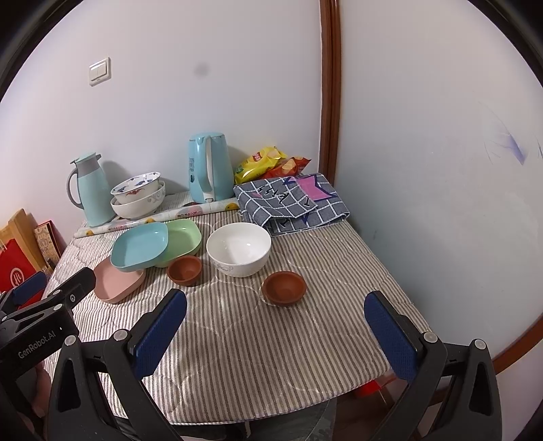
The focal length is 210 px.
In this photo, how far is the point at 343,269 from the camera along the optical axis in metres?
0.408

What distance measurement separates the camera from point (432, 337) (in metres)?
0.061

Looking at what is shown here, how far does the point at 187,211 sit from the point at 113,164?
1.259 ft

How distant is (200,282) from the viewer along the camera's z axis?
0.377 metres

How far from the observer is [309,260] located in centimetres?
42.8

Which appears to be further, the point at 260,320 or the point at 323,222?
the point at 323,222

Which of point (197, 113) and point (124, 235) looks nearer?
point (124, 235)

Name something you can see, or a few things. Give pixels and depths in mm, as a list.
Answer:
- plates (141, 250): 394 mm
- white bowl (238, 248): 427 mm

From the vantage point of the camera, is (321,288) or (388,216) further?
(388,216)

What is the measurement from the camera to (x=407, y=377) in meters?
0.056

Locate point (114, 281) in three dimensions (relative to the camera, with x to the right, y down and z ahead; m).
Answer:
(-0.358, 0.111, 0.351)

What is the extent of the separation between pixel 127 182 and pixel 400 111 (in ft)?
2.780

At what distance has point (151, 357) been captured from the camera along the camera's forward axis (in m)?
0.065

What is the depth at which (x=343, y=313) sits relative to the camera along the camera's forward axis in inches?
12.74

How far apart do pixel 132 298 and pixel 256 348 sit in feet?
0.879

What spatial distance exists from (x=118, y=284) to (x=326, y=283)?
43.8cm

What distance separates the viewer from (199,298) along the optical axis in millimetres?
346

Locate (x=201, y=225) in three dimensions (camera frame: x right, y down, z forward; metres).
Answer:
(-0.198, -0.017, 0.527)
